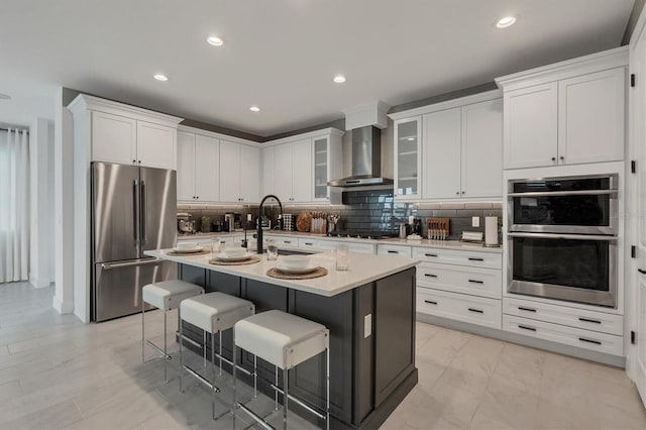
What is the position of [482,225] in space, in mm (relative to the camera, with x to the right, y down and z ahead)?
(1920, 127, 3770)

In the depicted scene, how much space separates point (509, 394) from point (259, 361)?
178 cm

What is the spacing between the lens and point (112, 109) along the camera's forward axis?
3.73m

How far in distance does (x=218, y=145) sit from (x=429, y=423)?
15.5ft

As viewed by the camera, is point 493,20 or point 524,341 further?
point 524,341

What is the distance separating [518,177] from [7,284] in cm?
772

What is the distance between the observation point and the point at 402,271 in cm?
219

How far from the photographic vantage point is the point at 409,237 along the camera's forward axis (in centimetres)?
403

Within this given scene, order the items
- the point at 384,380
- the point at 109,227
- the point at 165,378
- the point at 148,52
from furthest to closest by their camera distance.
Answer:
the point at 109,227, the point at 148,52, the point at 165,378, the point at 384,380

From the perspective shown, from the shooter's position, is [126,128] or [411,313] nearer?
[411,313]

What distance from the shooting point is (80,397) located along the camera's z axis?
2162 mm

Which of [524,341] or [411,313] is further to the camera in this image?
[524,341]

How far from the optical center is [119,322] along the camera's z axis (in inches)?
143

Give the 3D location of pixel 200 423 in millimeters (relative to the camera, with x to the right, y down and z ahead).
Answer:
(-742, 1261, 1900)

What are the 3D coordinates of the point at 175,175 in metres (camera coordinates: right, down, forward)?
(-2.01, -0.54, 4.28)

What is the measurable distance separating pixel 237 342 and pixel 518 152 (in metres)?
2.94

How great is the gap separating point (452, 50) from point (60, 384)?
4254 millimetres

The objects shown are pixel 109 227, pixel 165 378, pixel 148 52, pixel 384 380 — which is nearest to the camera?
pixel 384 380

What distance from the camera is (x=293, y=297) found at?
2068mm

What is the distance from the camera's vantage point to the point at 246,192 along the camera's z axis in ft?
18.6

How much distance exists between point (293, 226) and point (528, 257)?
3.80 metres

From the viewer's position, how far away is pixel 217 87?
150 inches

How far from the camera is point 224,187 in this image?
5305mm
